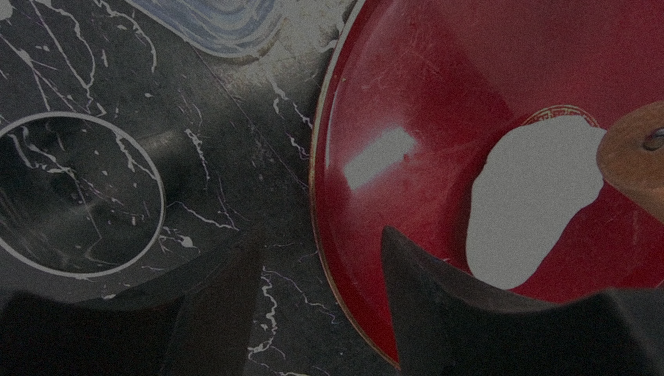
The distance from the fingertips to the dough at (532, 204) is 129 millimetres.
